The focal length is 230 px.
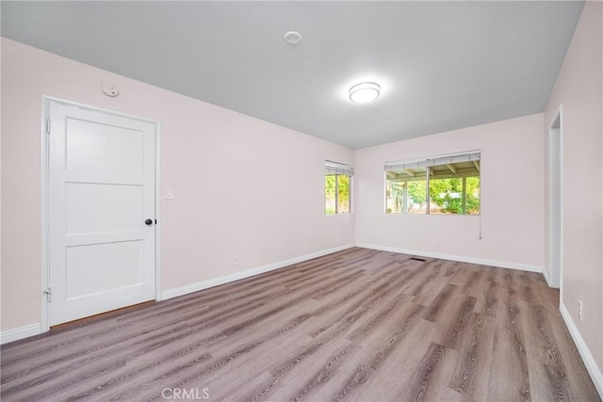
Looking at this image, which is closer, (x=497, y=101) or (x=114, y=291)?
(x=114, y=291)

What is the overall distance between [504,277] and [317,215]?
3215 millimetres

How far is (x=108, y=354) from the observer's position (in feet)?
5.85

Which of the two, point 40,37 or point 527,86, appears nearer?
point 40,37

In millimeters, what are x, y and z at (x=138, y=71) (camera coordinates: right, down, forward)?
(-1731, -1385, 2426)

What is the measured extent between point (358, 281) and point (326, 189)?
2.41 meters

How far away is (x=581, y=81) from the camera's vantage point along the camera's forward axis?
5.90 feet

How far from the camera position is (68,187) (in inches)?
88.3

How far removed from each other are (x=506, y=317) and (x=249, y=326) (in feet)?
8.29

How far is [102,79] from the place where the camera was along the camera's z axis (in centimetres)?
240

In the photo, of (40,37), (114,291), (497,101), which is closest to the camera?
(40,37)

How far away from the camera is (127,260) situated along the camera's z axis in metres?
2.59

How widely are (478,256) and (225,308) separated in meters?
4.43

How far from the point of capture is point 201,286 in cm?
307

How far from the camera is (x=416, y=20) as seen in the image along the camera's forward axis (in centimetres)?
177

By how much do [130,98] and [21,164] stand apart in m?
1.14

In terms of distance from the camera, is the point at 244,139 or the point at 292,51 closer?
the point at 292,51

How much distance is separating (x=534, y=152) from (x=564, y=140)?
6.13 feet

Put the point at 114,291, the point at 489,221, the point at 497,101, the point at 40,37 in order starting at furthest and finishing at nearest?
the point at 489,221 > the point at 497,101 > the point at 114,291 > the point at 40,37

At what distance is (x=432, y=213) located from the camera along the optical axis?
4805 millimetres

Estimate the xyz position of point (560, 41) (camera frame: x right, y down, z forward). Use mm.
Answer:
(2282, -1405, 2010)

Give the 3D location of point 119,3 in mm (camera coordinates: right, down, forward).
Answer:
(-1309, -1421, 1636)

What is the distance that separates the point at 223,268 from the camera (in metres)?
3.32
